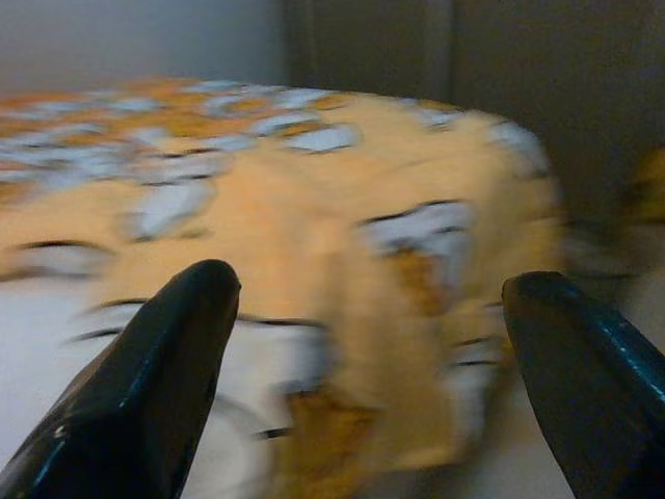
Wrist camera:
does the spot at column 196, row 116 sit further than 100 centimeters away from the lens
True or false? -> False.
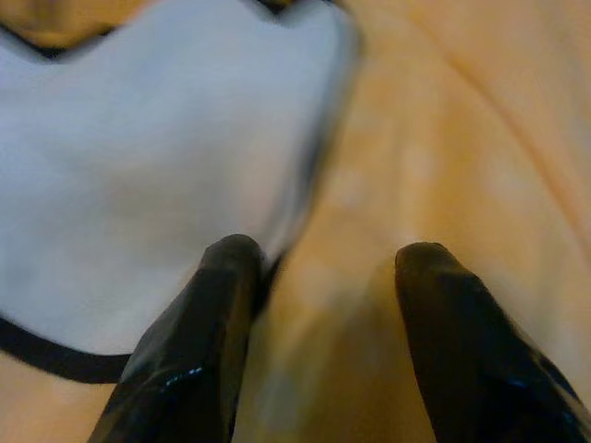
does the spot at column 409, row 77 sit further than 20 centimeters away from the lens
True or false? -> False.
